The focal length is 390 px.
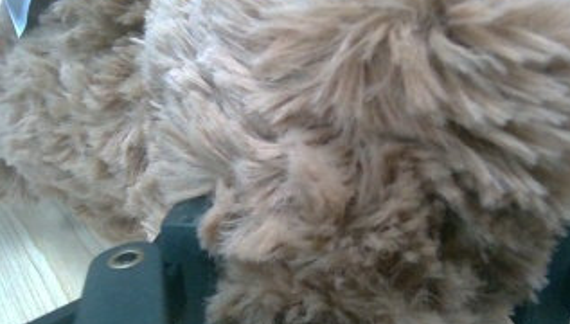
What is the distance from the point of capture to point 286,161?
0.221 feet

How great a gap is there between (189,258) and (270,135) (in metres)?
0.028

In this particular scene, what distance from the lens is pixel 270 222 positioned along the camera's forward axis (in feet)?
0.221

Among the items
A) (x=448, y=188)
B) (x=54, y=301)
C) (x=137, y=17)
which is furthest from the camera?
(x=54, y=301)

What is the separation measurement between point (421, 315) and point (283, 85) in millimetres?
47

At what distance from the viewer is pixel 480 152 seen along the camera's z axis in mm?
58

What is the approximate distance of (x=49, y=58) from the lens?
148 millimetres

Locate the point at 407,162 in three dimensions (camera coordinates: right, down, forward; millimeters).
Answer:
(20, 0, 62)

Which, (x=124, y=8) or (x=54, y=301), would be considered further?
(x=54, y=301)

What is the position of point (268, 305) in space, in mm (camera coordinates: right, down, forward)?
(-3, 26, 71)

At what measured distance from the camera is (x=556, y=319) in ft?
0.234

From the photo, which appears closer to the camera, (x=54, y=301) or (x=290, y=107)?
(x=290, y=107)

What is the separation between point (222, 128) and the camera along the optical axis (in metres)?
0.075

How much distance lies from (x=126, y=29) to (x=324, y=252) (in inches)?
4.17

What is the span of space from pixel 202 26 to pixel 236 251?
1.85 inches

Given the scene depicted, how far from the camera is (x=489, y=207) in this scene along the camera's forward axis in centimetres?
5.9

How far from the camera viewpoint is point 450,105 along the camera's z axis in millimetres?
57

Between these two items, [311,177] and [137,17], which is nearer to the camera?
[311,177]

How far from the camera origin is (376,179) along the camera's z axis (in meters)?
0.062

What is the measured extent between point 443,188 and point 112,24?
0.390 ft

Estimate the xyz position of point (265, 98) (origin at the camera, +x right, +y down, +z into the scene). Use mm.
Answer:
(-3, -11, 71)

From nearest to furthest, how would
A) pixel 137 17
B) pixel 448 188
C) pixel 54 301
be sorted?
pixel 448 188 < pixel 137 17 < pixel 54 301

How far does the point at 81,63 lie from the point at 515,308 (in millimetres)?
142
